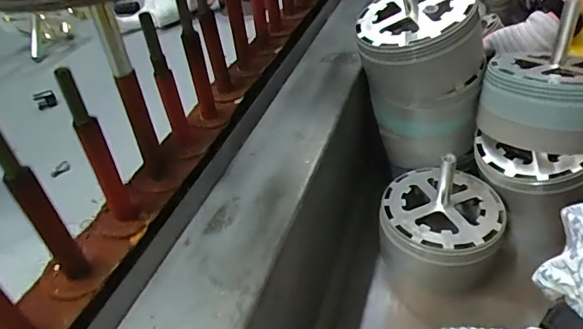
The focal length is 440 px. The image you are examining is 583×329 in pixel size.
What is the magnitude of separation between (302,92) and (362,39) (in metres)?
0.089

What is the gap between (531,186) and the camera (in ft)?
1.570

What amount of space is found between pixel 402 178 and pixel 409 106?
0.086m

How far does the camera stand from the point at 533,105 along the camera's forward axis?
44.3 cm

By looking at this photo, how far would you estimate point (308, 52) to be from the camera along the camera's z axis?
0.588 m

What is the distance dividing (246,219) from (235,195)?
0.036 metres

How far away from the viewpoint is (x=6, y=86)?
0.721 meters

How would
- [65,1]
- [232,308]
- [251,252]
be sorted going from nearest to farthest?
[65,1] → [232,308] → [251,252]

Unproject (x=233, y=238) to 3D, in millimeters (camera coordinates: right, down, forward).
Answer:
(-46, 58, 352)

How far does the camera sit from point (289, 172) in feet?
1.335

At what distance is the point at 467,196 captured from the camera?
50.7 cm

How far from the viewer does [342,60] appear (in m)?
0.574

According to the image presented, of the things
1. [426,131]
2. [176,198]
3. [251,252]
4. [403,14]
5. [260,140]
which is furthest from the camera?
[426,131]

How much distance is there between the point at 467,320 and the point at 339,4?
490 millimetres

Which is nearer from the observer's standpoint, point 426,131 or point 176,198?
point 176,198

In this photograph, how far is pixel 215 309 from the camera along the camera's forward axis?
0.304 metres

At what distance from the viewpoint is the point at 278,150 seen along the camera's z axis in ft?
1.406

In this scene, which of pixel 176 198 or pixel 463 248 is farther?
pixel 463 248

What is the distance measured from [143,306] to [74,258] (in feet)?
0.189

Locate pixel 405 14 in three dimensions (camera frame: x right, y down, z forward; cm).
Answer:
(12.7, -16.7, 49.5)

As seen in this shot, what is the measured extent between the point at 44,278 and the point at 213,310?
12.0 cm

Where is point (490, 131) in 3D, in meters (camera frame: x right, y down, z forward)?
(0.214, -0.035, 0.479)

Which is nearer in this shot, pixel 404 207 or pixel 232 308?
pixel 232 308
